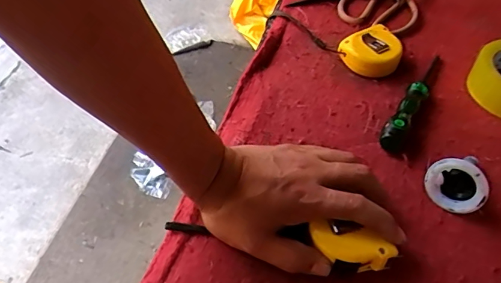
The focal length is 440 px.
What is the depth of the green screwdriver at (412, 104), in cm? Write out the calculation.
Edges: (436, 55), (388, 153)
Physical size parallel to the image plane: about 12.5 cm
Apparent size = sqrt((436 - 388)^2 + (153 - 55)^2) = 109 px
Depth = focal length * physical size / apparent size = 440 * 12.5 / 109 = 50.5 cm
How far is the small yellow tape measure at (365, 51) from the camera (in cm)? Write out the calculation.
Edges: (337, 49), (403, 49)
Physical size parallel to the image plane: about 8.3 cm
Apparent size = 403 - 337 = 66 px
Depth = focal length * physical size / apparent size = 440 * 8.3 / 66 = 55.3 cm
